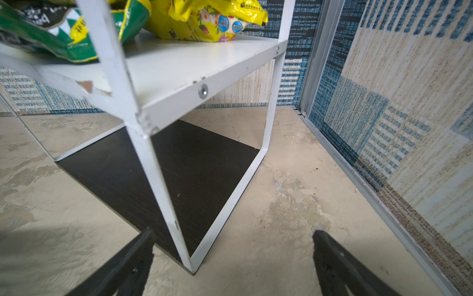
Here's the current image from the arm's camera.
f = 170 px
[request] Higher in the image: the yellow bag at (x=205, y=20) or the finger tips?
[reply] the yellow bag at (x=205, y=20)
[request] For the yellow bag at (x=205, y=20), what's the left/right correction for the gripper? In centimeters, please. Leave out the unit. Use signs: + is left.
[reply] +2.9
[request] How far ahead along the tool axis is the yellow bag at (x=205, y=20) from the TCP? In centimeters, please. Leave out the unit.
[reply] 13.0
